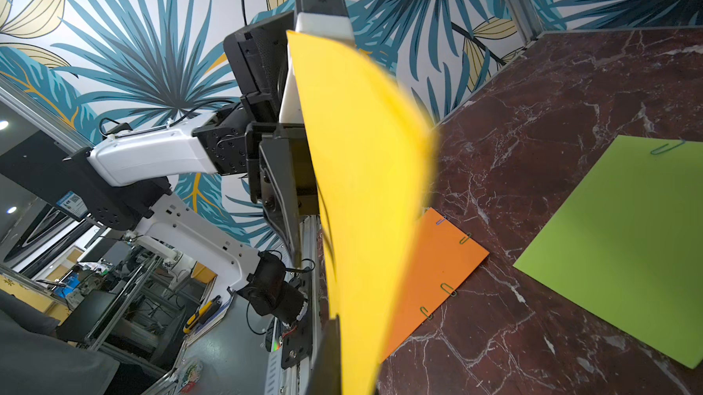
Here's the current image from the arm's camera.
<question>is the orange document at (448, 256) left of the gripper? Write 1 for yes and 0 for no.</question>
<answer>0</answer>
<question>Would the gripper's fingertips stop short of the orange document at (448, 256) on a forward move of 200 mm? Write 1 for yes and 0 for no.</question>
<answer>1</answer>
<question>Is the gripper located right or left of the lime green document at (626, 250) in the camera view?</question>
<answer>Left.</answer>
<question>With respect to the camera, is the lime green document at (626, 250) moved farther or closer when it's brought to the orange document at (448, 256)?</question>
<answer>Farther.</answer>
